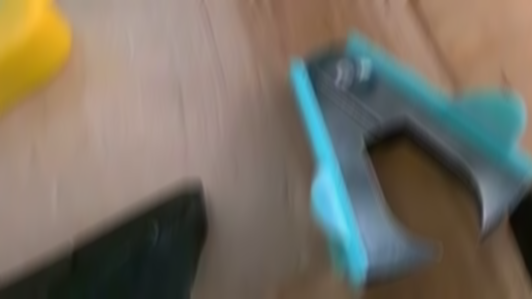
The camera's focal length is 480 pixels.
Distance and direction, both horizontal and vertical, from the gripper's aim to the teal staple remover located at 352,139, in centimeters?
Left by 0.4 centimetres, then up by 1.8 centimetres
